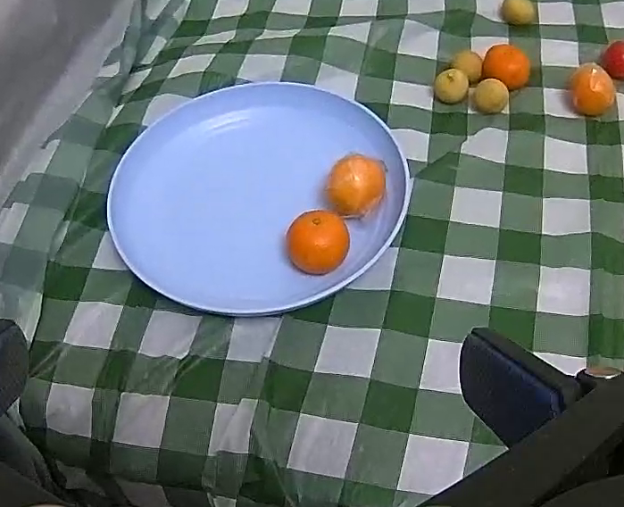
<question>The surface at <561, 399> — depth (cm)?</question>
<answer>approx. 9.6 cm</answer>
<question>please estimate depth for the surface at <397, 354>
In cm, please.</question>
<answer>approx. 37.7 cm</answer>
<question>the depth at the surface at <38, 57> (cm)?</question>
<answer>approx. 50.7 cm</answer>
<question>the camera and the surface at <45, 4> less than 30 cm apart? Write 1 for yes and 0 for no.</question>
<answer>0</answer>
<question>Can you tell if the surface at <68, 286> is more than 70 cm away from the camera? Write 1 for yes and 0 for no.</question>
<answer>0</answer>
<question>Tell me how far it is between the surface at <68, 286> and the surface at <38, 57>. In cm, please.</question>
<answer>approx. 21.5 cm</answer>
